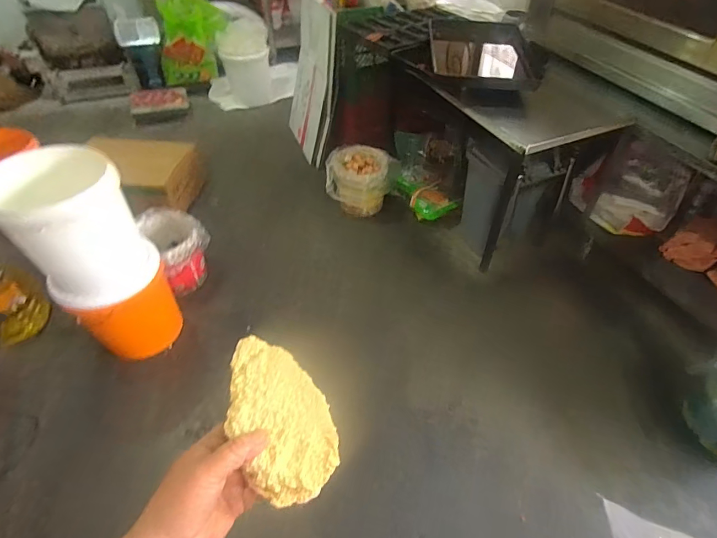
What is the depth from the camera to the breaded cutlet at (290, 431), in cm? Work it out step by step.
Edges: (238, 340), (315, 498)
Actual span parallel to the image plane ≈ 16.5 cm
Span in the image = √((315 − 238)² + (498 − 340)²) = 176 px
Focal length ≈ 410 px
Distance from the camera = focal length × actual span / span in the image = 410 × 16.5 / 176 = 38.4 cm
